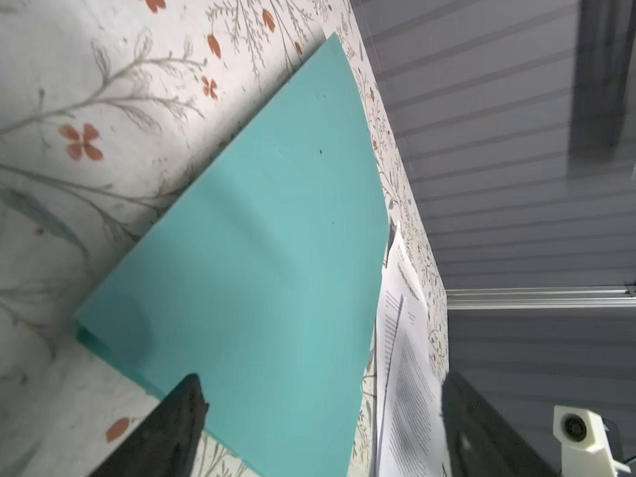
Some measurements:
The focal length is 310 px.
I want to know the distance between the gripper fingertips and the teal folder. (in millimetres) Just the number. 74
